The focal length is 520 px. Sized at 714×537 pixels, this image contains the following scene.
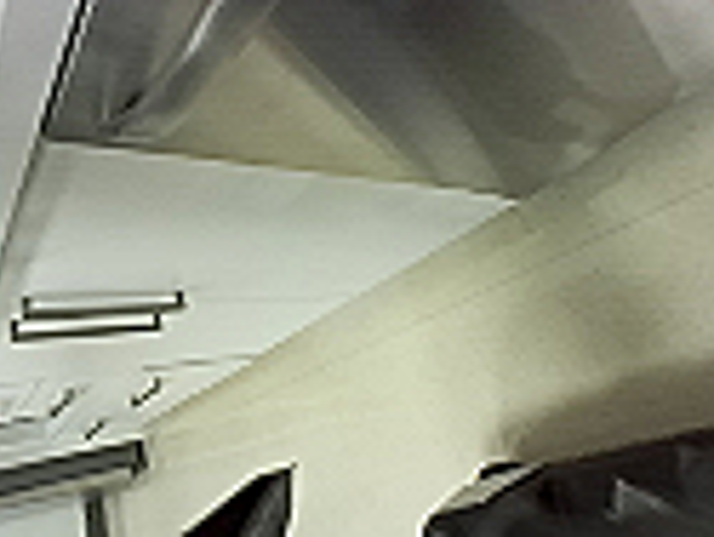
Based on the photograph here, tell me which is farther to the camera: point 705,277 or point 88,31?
point 705,277

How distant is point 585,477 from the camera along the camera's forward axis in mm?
675

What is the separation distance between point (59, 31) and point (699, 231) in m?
0.832

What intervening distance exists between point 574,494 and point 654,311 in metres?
0.323

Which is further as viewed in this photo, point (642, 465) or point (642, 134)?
point (642, 134)

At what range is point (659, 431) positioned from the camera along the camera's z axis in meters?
0.797

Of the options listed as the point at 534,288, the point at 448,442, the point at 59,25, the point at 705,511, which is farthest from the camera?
the point at 448,442

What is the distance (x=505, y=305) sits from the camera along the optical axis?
3.318 feet

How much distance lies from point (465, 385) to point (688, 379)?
0.426m

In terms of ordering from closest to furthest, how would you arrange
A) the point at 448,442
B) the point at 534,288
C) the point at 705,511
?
the point at 705,511
the point at 534,288
the point at 448,442

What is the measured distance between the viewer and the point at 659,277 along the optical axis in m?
0.803

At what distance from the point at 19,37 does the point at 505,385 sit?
93.2 centimetres

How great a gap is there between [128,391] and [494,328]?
1.146 metres

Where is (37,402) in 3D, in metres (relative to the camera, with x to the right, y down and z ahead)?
(-0.836, 0.352, 1.383)

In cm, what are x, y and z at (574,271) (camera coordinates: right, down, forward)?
(38.6, 0.5, 90.4)

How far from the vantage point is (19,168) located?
0.428m

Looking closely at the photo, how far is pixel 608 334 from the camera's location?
0.860 meters

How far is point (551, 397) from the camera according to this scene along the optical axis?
93.4cm

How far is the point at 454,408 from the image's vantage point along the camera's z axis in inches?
43.75

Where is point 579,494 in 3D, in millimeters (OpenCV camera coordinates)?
(297, 301, 676)

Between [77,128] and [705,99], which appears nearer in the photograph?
[77,128]

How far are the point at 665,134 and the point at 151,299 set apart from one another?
2.866 ft

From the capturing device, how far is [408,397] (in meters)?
1.218
